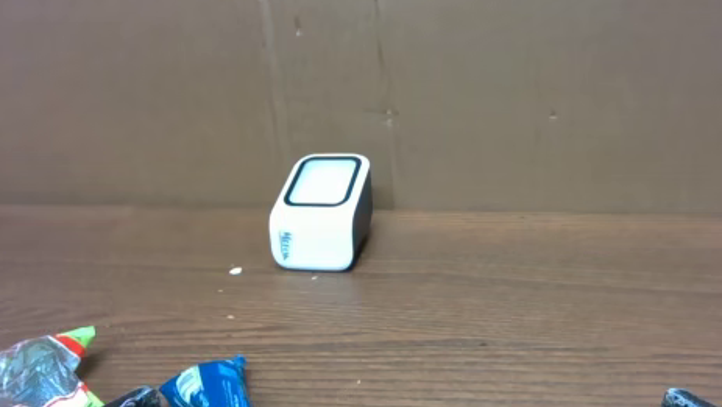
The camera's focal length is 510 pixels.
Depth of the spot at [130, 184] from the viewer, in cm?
78.3 cm
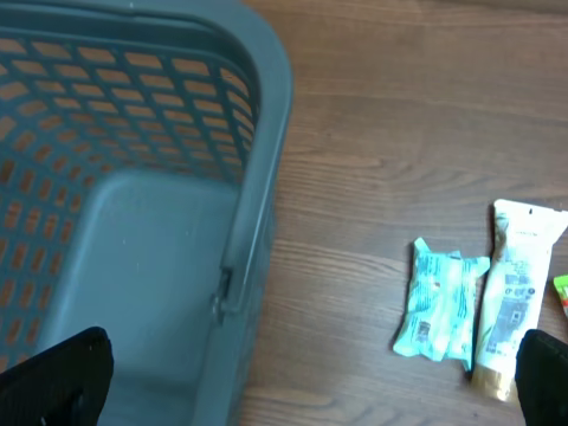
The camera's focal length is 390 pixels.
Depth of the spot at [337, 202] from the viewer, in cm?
47.0 cm
